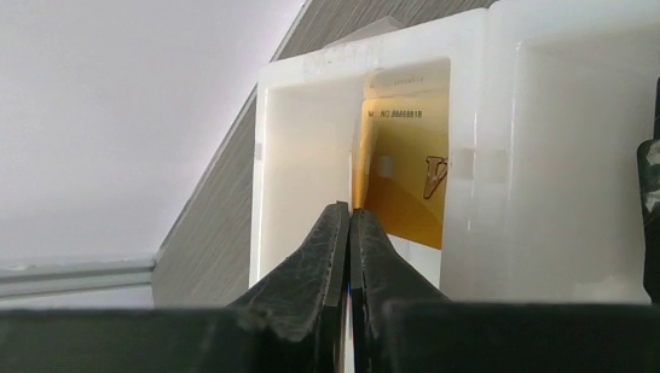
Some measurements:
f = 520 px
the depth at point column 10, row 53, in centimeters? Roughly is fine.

35 centimeters

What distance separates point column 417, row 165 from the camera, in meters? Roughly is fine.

0.19 meters

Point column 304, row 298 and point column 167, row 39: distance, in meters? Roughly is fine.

0.33 meters

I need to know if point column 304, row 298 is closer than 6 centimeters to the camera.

No

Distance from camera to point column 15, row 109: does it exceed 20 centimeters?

Yes

